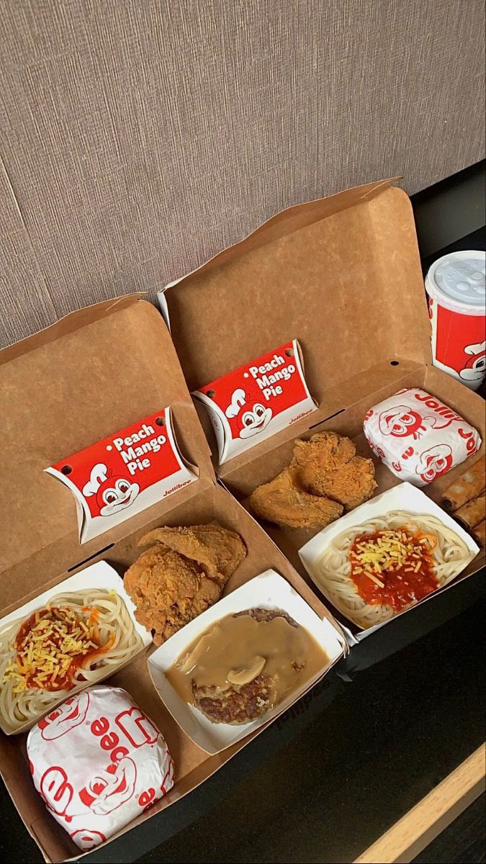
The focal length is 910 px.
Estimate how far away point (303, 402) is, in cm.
76.8
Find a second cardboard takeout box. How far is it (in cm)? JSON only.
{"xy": [332, 325], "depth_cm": 78.4}
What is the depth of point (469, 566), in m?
0.697
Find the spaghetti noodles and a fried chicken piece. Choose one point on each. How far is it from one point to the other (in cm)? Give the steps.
Spaghetti noodles: pixel (389, 564), depth ≈ 68.9 cm
Fried chicken piece: pixel (181, 575), depth ≈ 66.6 cm
Gap across the image ≈ 15.6 cm
Depth gap = 68.9 - 66.6 = 2.3 cm
Straight-line distance = √(gap across the image² + depth gap²) = √(15.6² + 2.3²) = 15.8 cm
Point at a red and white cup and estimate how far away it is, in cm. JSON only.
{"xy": [459, 315], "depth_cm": 75.1}
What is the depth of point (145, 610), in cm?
66.1
